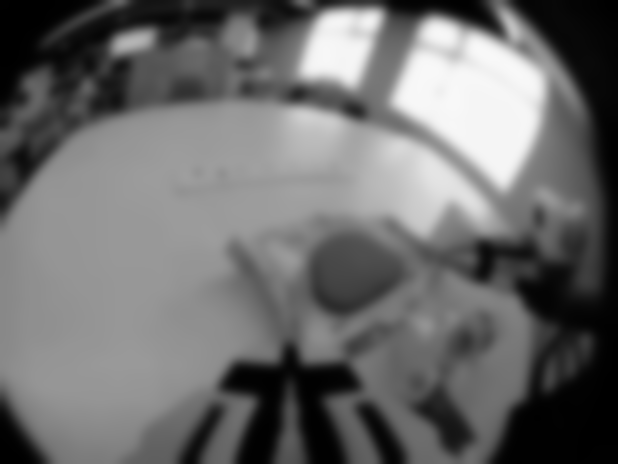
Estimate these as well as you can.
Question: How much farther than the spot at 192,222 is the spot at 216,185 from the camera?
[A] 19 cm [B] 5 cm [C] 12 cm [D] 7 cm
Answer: [B] 5 cm

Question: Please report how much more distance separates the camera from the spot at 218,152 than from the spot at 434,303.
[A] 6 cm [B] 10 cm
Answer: [B] 10 cm

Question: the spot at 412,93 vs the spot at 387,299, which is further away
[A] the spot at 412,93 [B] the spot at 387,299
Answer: [A] the spot at 412,93

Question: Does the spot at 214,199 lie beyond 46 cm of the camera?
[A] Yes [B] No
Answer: [B] No

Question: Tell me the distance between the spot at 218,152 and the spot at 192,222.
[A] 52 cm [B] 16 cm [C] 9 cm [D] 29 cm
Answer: [B] 16 cm

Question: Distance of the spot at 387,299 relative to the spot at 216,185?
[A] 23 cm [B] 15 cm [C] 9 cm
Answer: [A] 23 cm

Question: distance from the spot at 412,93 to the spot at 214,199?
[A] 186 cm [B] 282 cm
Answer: [B] 282 cm

